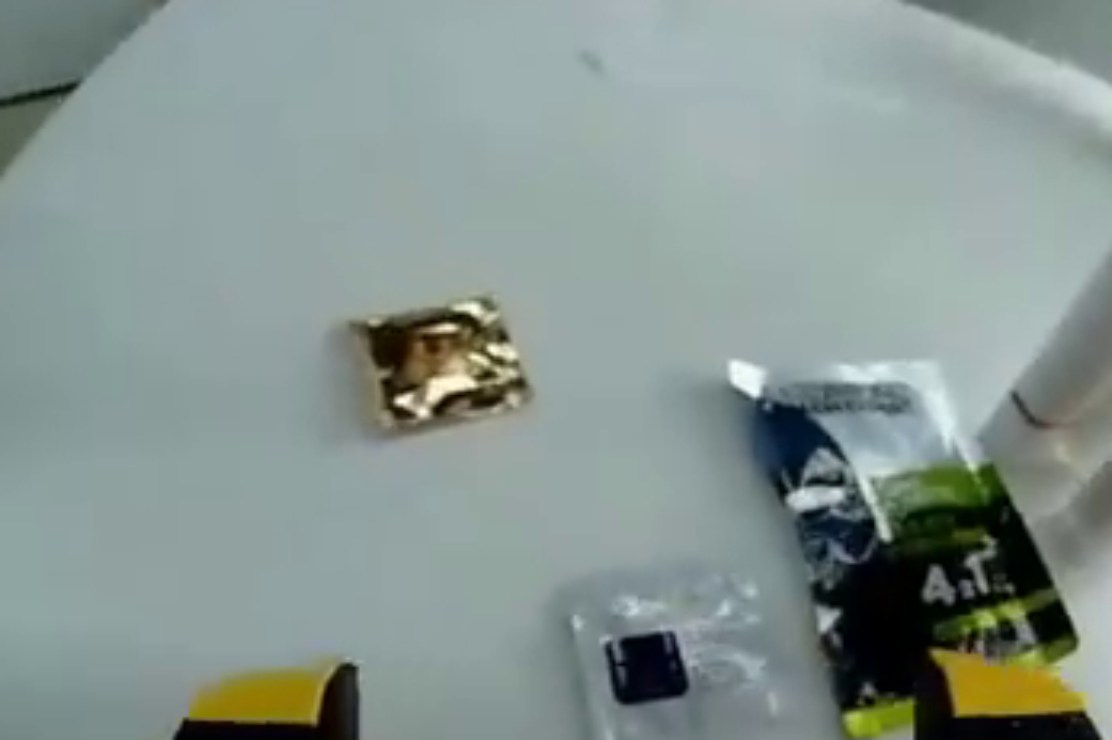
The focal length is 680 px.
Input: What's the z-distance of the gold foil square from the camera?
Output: 26.5 cm
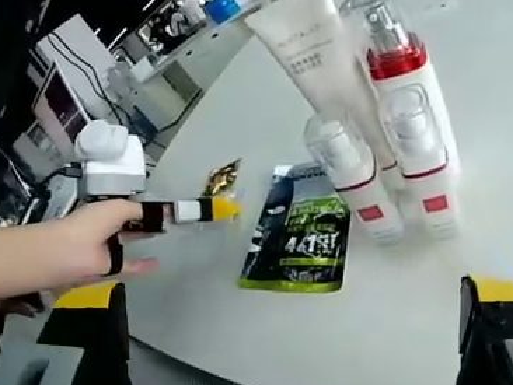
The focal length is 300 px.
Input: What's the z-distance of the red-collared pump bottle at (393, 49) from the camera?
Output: 16.0 cm
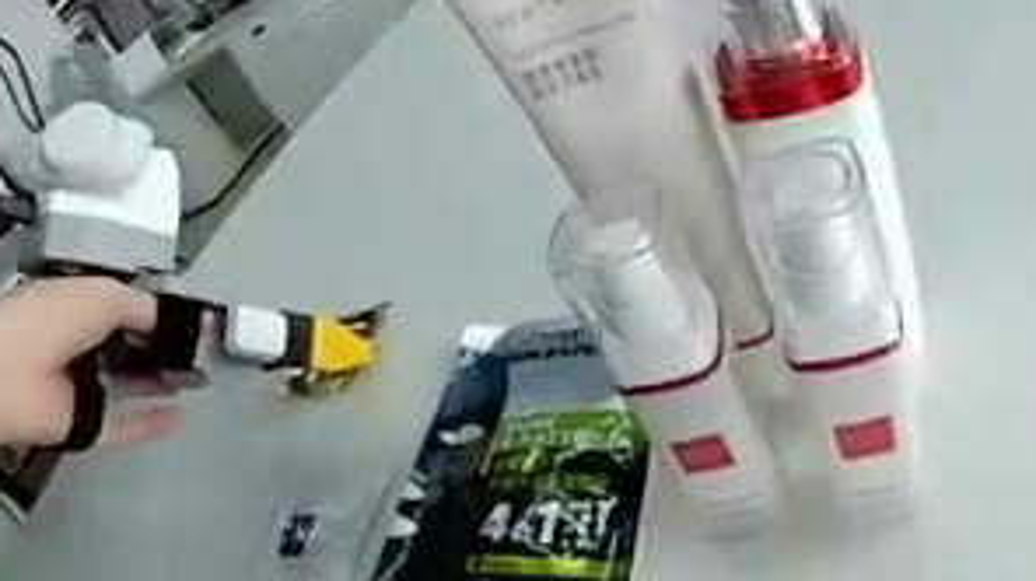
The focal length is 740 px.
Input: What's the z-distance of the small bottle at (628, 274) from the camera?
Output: 16.0 cm
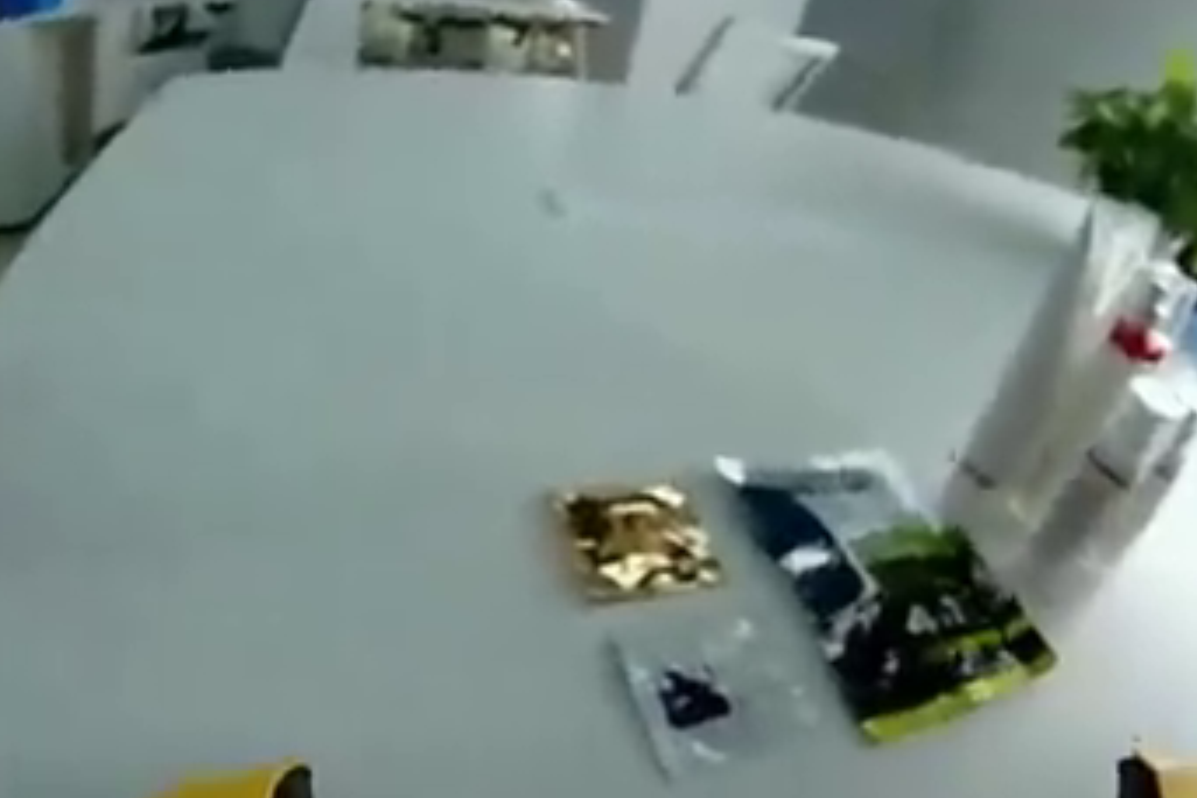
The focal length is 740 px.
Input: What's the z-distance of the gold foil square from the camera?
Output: 31.5 cm
